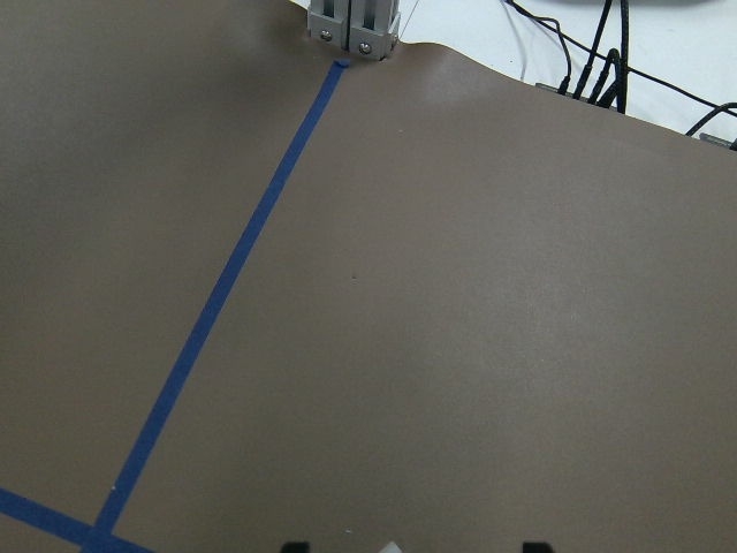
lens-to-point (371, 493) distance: 28.7 centimeters
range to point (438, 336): 33.0 centimeters
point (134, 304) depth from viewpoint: 32.3 centimeters
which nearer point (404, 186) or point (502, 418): point (502, 418)
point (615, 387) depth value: 32.5 centimeters
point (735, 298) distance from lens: 36.0 centimeters
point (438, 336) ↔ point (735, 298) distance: 21.0 centimeters
